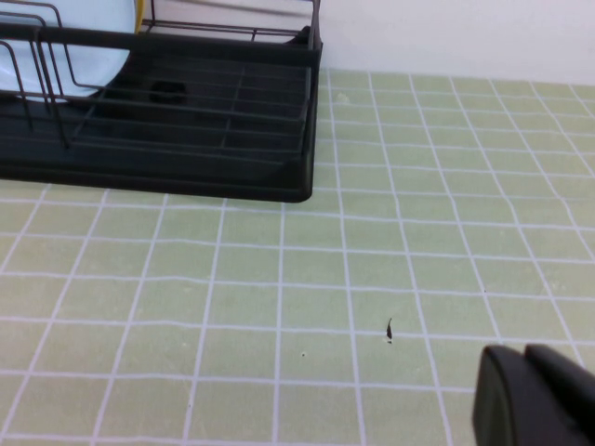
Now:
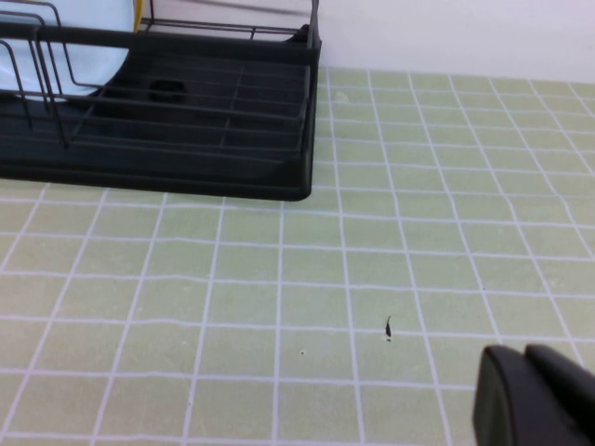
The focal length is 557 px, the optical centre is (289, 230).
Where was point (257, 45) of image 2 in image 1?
[258, 46]
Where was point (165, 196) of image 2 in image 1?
[165, 197]
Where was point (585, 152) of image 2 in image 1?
[586, 155]
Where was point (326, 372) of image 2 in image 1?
[327, 374]
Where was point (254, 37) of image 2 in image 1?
[255, 39]
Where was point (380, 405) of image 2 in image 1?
[381, 408]
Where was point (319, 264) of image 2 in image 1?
[320, 266]
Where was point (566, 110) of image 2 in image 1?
[567, 112]
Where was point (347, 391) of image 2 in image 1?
[348, 394]
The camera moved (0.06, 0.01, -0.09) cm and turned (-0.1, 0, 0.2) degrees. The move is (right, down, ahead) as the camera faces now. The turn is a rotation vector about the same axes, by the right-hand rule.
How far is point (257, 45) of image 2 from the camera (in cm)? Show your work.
Match in image 1: (258, 46)
Lens distortion: small
With the camera's turn undone = (258, 46) rotated by (0.1, 0, -0.2) degrees = (257, 45)
Disparity in x = 257 − 257 = 0 px, too small to triangulate
Depth ≈ 36.0 cm
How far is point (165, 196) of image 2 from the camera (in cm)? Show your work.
Match in image 1: (165, 197)
Lens distortion: small
With the camera's turn undone = (165, 197) rotated by (0.1, 0, -0.2) degrees = (165, 196)
Disparity in x = 165 − 165 = 0 px, too small to triangulate
Depth ≈ 41.7 cm
